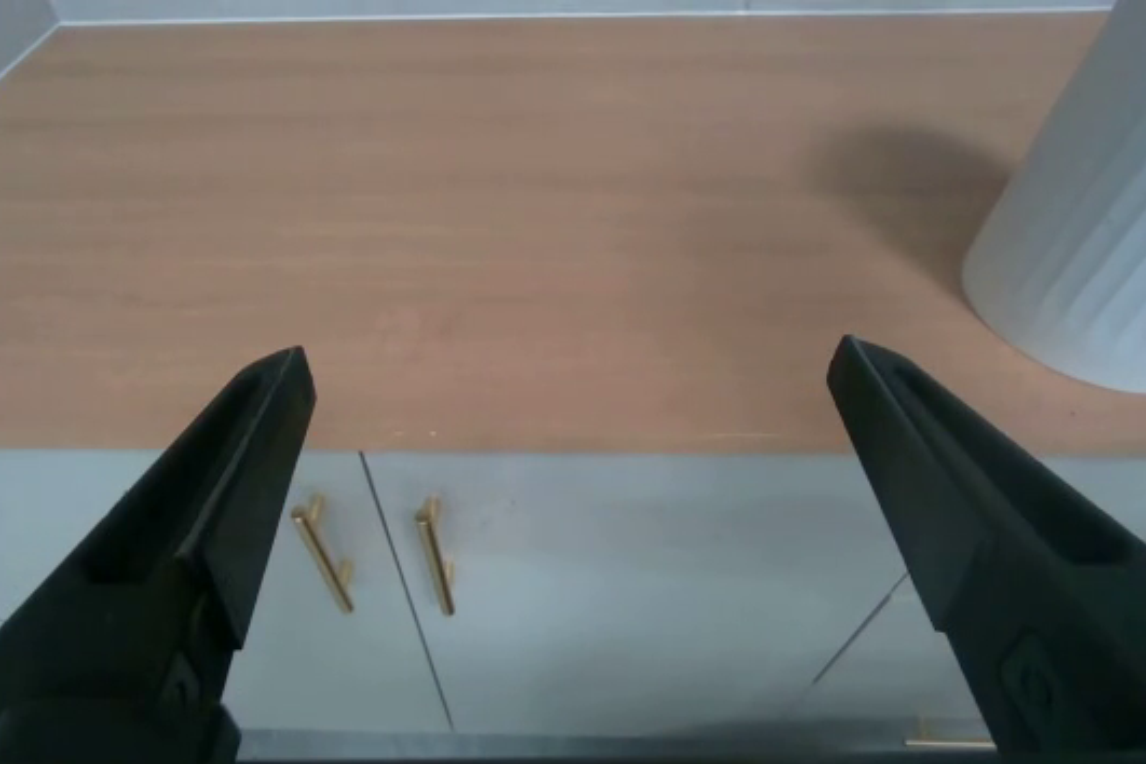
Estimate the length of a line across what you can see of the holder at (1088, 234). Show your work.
True span ≈ 18.8 cm
Endpoints: (1088, 52), (1088, 380)
Apparent span = 380 − 52 = 328 px
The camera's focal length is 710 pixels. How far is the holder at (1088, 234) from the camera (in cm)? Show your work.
Depth = focal length × true span ÷ apparent span = 710 × 18.8 ÷ 328 = 40.7 cm
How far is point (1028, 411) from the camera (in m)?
0.425
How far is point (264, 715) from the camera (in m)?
1.042
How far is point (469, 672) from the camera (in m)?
0.826
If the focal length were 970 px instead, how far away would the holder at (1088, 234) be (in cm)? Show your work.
Depth = focal length × true span ÷ apparent span = 970 × 18.8 ÷ 328 = 55.6 cm
